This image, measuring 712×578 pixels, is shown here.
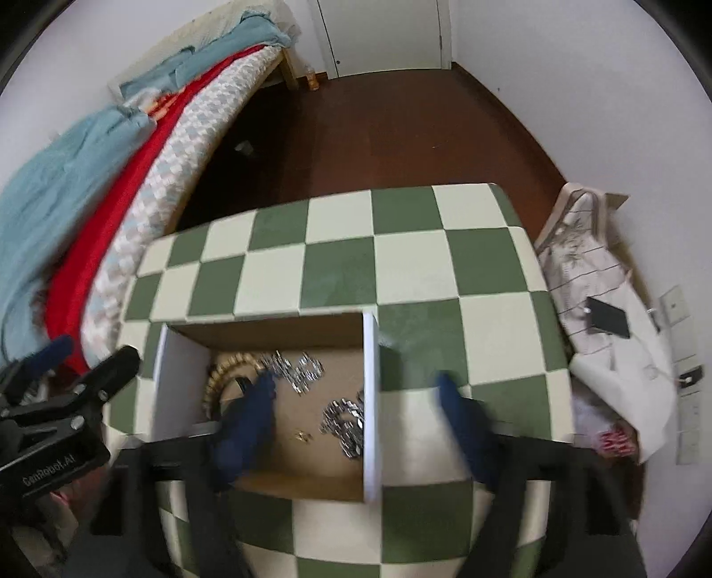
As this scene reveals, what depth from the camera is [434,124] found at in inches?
42.51

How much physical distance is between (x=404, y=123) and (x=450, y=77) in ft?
2.925

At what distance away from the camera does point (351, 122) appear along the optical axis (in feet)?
3.887

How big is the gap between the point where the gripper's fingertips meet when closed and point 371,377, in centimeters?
3.0

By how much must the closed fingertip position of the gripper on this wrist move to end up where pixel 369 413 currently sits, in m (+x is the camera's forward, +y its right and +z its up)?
(0.018, 0.007, -0.027)

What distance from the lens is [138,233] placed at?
1.326 ft

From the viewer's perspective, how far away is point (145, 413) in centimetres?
24.3

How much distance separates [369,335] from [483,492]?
0.549 feet

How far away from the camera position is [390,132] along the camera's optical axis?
1086 mm

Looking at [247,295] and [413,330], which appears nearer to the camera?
[413,330]

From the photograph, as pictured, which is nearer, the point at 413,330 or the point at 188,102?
the point at 413,330

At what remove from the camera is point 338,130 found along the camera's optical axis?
1.163 m

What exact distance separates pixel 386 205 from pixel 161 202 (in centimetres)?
48.7

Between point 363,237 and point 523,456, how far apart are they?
25.9 cm

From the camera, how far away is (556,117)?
2.119ft

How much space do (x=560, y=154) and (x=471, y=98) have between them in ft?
2.673

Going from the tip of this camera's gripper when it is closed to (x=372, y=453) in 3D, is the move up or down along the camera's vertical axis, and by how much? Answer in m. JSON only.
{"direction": "down", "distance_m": 0.048}

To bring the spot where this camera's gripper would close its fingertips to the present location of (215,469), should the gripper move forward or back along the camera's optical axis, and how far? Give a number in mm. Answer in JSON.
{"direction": "back", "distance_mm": 64}

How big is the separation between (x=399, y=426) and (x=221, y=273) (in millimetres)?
260

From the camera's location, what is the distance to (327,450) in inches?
8.07

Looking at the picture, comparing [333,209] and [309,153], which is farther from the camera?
[309,153]

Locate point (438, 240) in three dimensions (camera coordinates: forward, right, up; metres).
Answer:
(0.272, 0.088, 0.065)

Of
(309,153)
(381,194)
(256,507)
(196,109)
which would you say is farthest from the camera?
(309,153)

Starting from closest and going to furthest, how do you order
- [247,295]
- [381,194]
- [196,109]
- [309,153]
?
[247,295] → [381,194] → [196,109] → [309,153]

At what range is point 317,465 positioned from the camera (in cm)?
20.1

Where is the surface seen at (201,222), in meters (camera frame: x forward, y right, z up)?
(1.038, -0.674, 0.353)

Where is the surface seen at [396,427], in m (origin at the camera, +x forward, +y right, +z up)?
(0.206, 0.034, -0.101)
